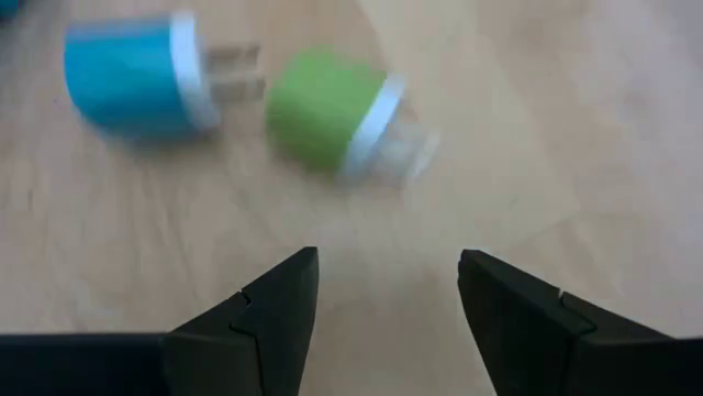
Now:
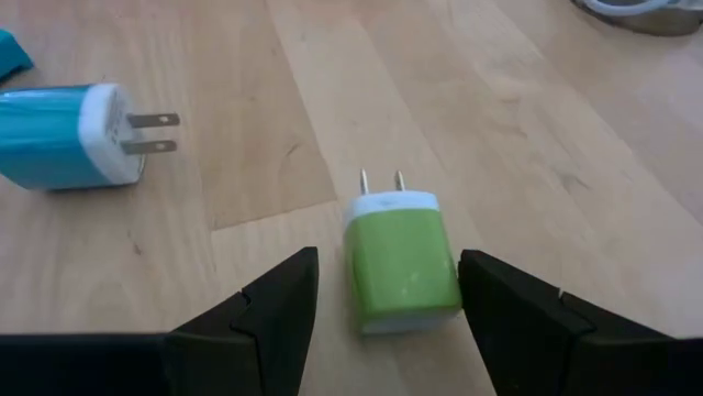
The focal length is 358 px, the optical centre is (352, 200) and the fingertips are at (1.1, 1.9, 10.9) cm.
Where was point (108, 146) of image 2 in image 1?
[201, 92]
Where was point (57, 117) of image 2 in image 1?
[148, 64]
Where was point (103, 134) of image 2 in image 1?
[199, 81]
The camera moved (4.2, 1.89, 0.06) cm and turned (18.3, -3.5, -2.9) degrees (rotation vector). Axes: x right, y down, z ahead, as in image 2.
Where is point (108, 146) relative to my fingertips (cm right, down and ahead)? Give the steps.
In image 1: (201, 92)
Lens distortion: small
Corrected for the turn = (201, 92) rotated by (-18.3, 3.5, 2.9) degrees = (235, 204)
Disparity in x = 235 - 108 = 127 px
Pixels from centre = 235 - 352 = -117 px
Depth = (focal length * move right - pixels from centre * move ahead) / disparity = (358 * 4.2 - (-117) * 0.06) / 127 = (1503.6 - (-7.02)) / 127 = 1510.62 / 127 = 11.9 cm
Right of the camera = (x - centre x) * depth / focal length = (108 - 352) * 11.9 / 358 = -8.1 cm
Down from the camera = (y - centre y) * depth / focal length = (146 - 200) * 11.9 / 358 = -1.8 cm
Offset = (right, down, depth) - fingertips = (-8.1, -1.8, 11.9) - (1.1, 1.9, 10.9) = (-9.2, -3.7, 1.0) cm
Between the fingers? no
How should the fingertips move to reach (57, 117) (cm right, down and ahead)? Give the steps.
In image 1: (148, 64)
Lens distortion: small
Corrected for the turn = (148, 64) rotated by (-18.3, 3.5, 2.9) degrees = (192, 178)
Disparity in x = 192 - 57 = 135 px
Pixels from centre = 192 - 352 = -160 px
Depth = (focal length * move right - pixels from centre * move ahead) / disparity = (358 * 4.2 - (-160) * 0.06) / 135 = (1503.6 - (-9.6)) / 135 = 1513.2 / 135 = 11.2 cm
Right of the camera = (x - centre x) * depth / focal length = (57 - 352) * 11.2 / 358 = -9.2 cm
Down from the camera = (y - centre y) * depth / focal length = (117 - 200) * 11.2 / 358 = -2.6 cm
Offset = (right, down, depth) - fingertips = (-9.2, -2.6, 11.2) - (1.1, 1.9, 10.9) = (-10.3, -4.5, 0.3) cm
Between the fingers? no
